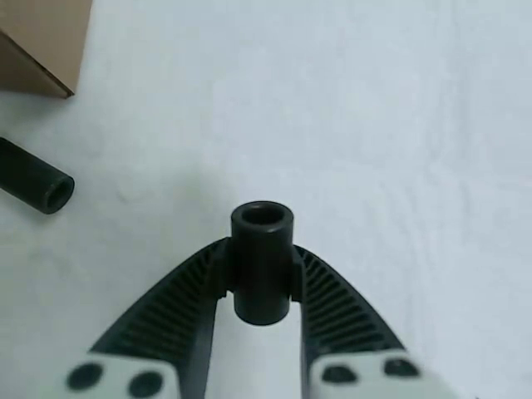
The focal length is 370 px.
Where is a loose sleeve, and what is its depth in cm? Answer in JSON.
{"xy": [34, 175], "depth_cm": 15.0}
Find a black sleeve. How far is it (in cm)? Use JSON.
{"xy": [261, 241], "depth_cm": 11.3}
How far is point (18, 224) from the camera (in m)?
0.16
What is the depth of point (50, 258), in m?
0.16
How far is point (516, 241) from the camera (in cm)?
16.6
